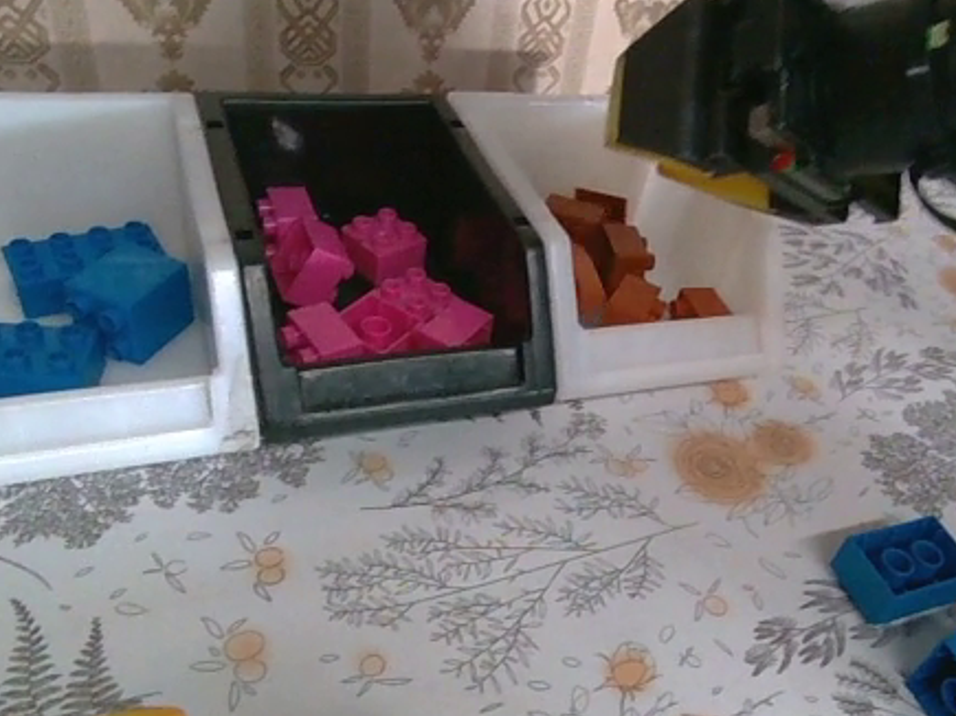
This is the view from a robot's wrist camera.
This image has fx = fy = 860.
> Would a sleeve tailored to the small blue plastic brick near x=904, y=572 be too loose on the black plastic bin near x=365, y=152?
no
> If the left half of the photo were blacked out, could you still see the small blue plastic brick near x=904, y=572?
yes
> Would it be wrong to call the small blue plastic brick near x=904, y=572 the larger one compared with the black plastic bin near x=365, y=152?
yes
